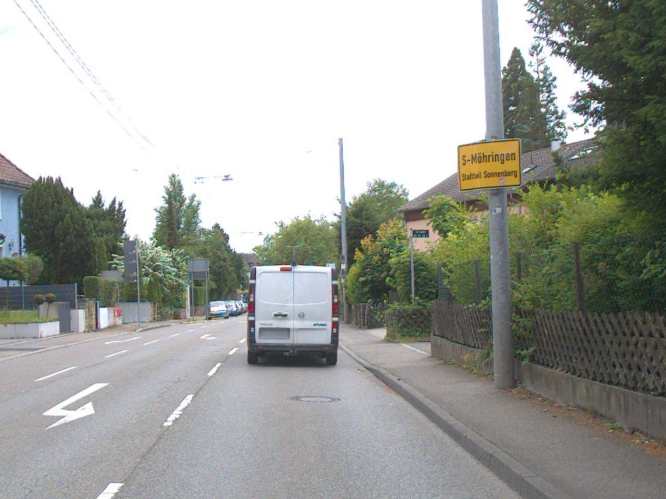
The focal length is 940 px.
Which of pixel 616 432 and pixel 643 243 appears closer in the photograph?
pixel 616 432

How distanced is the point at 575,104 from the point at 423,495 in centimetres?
528

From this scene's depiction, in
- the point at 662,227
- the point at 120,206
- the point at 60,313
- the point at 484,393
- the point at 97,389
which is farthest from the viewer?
the point at 120,206

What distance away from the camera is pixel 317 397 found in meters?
13.0

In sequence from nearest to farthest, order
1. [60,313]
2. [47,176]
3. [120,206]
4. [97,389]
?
[97,389]
[60,313]
[47,176]
[120,206]

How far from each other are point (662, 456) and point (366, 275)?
3317 centimetres

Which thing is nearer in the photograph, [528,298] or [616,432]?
[616,432]

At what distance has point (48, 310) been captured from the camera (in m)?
38.2

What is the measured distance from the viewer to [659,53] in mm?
7281

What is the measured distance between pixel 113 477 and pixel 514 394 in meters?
6.20

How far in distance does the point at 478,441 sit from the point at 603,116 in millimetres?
3954

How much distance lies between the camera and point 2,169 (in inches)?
2041

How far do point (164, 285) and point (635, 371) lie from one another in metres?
60.7

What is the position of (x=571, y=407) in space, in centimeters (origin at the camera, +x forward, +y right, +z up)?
(1015, 255, -162)

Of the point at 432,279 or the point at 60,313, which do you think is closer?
the point at 432,279

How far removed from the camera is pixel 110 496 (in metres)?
6.72

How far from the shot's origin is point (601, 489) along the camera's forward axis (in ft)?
21.4

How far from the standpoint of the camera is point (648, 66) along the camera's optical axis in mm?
7079

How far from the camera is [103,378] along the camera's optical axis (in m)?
15.8

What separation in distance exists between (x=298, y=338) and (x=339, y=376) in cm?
196

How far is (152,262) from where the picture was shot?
6731cm

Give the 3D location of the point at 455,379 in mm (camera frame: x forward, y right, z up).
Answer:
(13849, 1804, -1826)

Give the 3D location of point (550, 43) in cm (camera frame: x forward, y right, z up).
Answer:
(1125, 255, 231)
